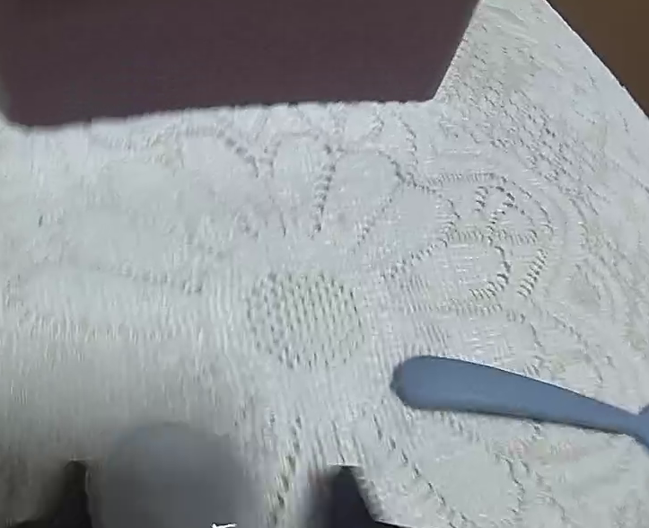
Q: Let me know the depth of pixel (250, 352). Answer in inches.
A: 5.6 inches
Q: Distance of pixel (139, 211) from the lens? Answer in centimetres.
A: 15.9 centimetres
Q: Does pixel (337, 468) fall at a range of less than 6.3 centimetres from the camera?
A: no
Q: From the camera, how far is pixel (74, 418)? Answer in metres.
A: 0.119 metres
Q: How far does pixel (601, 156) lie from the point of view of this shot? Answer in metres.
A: 0.251 metres
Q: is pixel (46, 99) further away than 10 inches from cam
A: no
